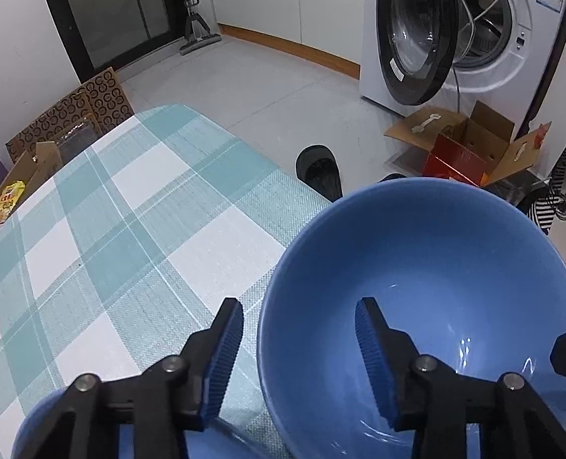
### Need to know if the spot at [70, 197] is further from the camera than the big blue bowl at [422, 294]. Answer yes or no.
Yes.

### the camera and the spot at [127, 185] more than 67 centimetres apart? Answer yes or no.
No.

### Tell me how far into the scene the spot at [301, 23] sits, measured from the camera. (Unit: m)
1.17 metres.

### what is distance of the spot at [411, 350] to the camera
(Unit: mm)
81 millimetres.

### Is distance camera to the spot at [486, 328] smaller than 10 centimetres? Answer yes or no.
No.

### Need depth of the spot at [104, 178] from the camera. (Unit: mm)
320 millimetres.

